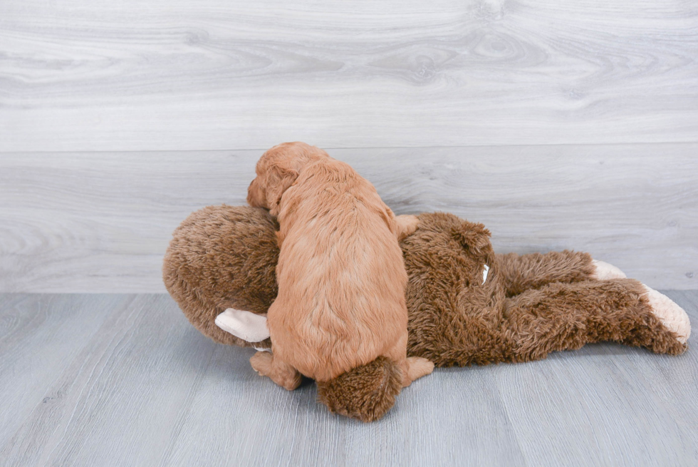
[request] How far is the point at (186, 123) from me, looking through this camera?
[reply] 758 mm
[request] Which one is less deep in the scene, the point at (331, 360) or the point at (459, 252)?
[reply] the point at (331, 360)
[request] Find the distance between the brown stuffed animal and the camera.
[reply] 674 mm
[request] Estimate depth: the point at (589, 35).
[reply] 719 mm
[request] Find the real distance, not the image one, between the brown stuffed animal at (437, 298) and the point at (186, 123).
[reply] 355 mm
